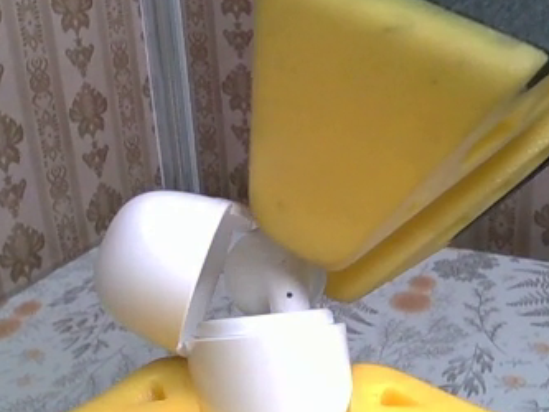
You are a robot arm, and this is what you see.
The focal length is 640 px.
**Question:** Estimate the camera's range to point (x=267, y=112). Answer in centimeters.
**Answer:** 7.9

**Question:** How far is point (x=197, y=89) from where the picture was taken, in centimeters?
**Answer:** 92.5

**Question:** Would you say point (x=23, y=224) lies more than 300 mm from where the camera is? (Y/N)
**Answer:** Y

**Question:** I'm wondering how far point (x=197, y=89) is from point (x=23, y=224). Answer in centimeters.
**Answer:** 31.5

